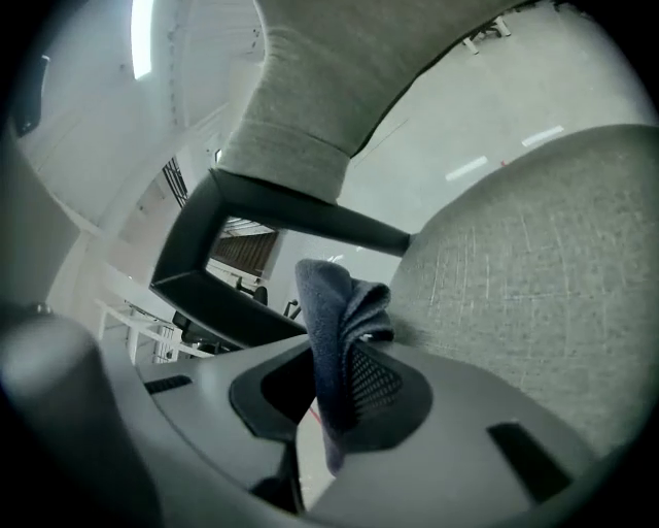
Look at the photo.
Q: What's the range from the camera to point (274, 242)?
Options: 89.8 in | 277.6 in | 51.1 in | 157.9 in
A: 157.9 in
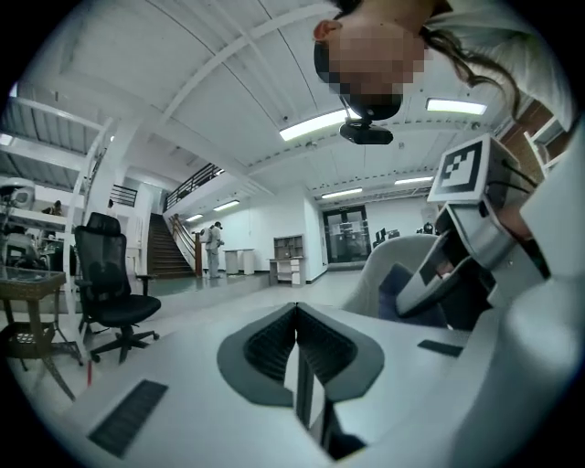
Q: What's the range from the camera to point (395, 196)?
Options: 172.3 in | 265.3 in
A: 172.3 in
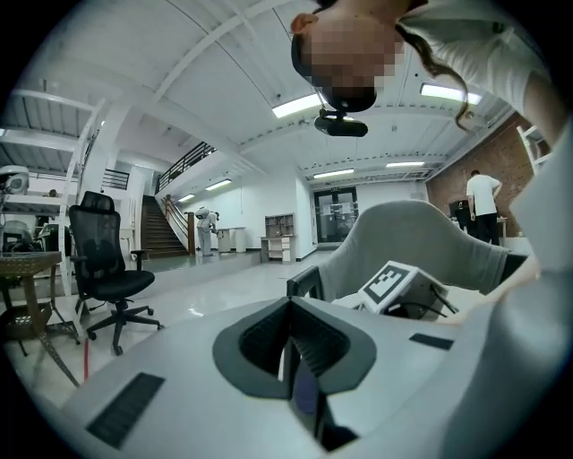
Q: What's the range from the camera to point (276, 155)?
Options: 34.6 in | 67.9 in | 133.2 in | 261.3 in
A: 133.2 in
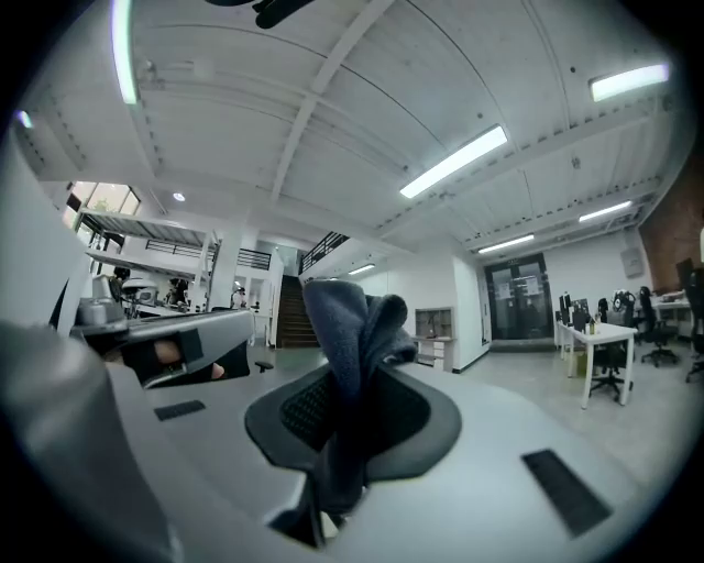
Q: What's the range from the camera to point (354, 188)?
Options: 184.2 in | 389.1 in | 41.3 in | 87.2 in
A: 87.2 in
